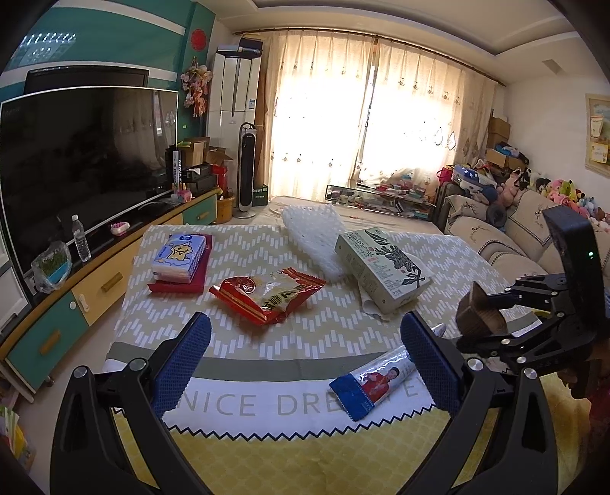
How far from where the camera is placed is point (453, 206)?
1903mm

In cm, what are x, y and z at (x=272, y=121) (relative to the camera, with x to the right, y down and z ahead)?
(-36.5, -153.7, 246.6)

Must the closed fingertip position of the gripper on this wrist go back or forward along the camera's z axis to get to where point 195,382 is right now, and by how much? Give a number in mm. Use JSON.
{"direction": "forward", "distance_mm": 23}

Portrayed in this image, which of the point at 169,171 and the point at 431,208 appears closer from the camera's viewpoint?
the point at 169,171

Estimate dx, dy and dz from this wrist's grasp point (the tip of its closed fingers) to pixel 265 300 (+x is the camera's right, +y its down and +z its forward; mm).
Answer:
(-38, 16, 102)

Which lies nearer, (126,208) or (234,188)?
(126,208)

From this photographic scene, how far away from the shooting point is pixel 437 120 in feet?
6.997

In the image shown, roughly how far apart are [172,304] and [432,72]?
10.391ft

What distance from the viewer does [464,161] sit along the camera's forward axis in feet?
7.394

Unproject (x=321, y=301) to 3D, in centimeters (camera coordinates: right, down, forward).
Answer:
(2.1, 5.8, 26.4)

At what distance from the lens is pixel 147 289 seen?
0.237m

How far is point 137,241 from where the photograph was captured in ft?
3.511

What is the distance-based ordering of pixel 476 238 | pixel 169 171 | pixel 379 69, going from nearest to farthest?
pixel 476 238 → pixel 169 171 → pixel 379 69

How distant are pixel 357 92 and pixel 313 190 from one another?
52.41 inches

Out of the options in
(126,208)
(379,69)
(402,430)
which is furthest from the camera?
(379,69)

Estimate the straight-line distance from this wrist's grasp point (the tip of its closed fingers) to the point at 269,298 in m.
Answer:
0.108

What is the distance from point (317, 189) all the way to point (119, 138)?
2212 mm

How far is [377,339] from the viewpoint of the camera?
0.715 feet

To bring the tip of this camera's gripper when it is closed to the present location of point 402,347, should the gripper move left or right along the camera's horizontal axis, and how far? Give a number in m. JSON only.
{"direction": "right", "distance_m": 0.089}

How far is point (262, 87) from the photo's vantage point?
7.254 feet

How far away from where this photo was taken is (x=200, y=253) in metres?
0.288

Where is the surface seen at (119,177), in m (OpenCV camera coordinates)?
(-1.178, -0.472, 1.107)

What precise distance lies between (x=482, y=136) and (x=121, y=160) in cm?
364.5

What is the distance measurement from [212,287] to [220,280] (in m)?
0.037

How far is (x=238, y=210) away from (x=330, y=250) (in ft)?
7.235

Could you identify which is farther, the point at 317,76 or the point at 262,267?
the point at 317,76

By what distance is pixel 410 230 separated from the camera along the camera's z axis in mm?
2017
